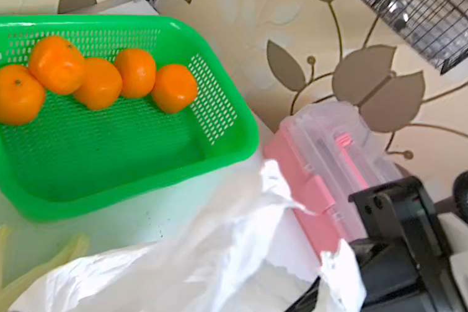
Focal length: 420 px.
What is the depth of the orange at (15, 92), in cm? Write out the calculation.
Physical size ≈ 7.2 cm
Opposite edges: (7, 66), (25, 123)
Size in pixels = sqrt((25 - 7)^2 + (123 - 66)^2) = 60 px
Distance = focal length * physical size / size in pixels = 420 * 7.2 / 60 = 50.4 cm
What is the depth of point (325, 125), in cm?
68.8
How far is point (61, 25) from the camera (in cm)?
57.2
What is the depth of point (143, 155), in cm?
62.0
